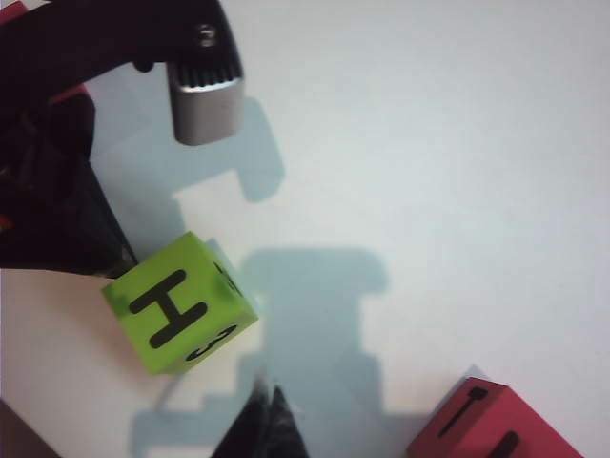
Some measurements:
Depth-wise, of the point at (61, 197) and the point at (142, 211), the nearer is the point at (61, 197).
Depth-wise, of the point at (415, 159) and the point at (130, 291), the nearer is the point at (130, 291).
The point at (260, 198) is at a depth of 27.7 cm.
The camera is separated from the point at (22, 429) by 24.1 cm.
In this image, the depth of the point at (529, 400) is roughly 23.6 cm.
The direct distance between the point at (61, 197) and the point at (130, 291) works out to 8.0 cm.
